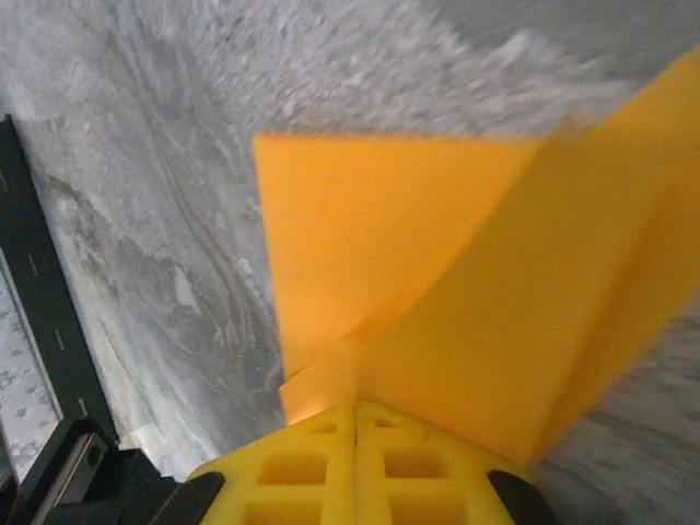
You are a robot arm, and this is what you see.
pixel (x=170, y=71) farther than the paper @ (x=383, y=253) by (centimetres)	4
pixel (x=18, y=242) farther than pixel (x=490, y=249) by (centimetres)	34
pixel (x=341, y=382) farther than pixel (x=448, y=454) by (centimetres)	3
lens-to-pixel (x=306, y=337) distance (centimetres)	10
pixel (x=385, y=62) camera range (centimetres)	6
